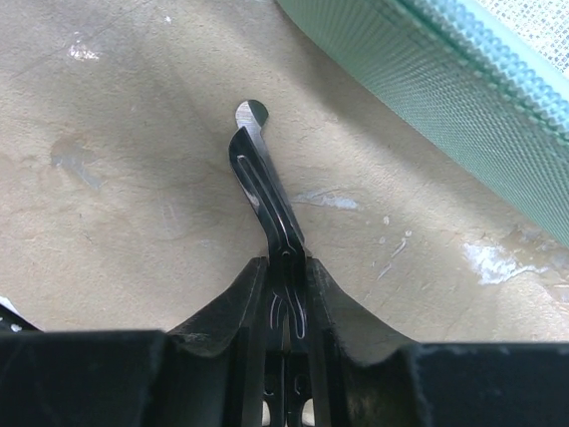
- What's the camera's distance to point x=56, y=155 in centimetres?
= 14.1
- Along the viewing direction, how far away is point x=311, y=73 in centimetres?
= 13.3
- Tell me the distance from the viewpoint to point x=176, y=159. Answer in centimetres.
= 14.1
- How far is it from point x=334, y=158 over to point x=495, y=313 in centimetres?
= 9.2
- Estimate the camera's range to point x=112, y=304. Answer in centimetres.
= 15.7
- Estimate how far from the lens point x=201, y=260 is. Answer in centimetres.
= 15.1
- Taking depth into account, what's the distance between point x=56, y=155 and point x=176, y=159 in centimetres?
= 4.4
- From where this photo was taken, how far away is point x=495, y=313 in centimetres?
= 15.5
